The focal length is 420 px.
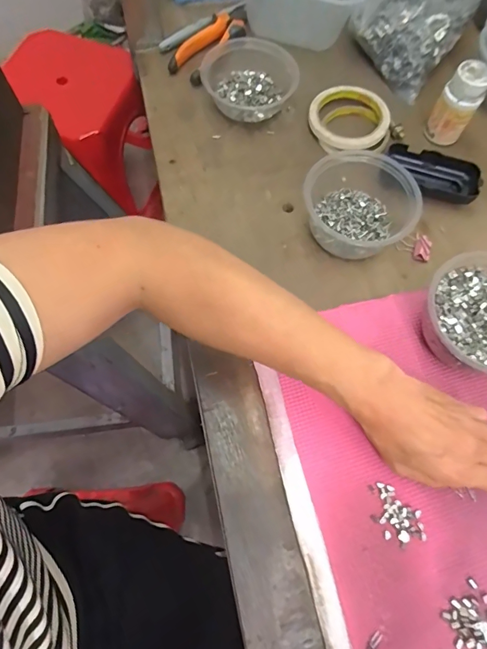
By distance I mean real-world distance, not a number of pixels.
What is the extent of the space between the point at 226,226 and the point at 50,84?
706 mm

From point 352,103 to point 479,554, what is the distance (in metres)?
0.510

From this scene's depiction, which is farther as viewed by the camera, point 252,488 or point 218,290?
point 252,488

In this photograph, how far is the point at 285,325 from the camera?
0.988 feet

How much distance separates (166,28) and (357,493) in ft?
2.023

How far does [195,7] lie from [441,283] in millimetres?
528

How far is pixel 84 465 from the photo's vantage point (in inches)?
39.69

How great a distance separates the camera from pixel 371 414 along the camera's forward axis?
31.8 cm

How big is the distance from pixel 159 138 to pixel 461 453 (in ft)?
1.496

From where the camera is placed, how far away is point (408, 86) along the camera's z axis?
0.542 metres

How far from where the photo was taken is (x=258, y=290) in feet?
0.975

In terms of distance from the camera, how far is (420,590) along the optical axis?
0.334 metres

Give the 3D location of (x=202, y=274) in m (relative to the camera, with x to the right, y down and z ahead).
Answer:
(-0.028, -0.034, 0.284)

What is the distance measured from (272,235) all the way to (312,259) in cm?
5.2

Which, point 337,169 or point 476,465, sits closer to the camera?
point 476,465

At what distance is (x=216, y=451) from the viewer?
37.8cm

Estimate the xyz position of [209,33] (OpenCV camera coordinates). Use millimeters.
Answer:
(-44, -384, 549)

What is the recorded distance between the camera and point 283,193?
48.9 cm

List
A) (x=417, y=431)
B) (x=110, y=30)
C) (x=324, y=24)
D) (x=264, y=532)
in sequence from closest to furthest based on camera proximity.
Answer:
(x=417, y=431) → (x=264, y=532) → (x=324, y=24) → (x=110, y=30)

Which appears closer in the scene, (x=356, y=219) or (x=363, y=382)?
(x=363, y=382)

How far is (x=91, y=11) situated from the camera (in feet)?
4.353

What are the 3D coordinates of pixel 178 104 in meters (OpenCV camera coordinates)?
(-0.082, -0.279, 0.528)

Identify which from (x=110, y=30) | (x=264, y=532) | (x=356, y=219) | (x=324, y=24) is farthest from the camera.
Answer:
(x=110, y=30)
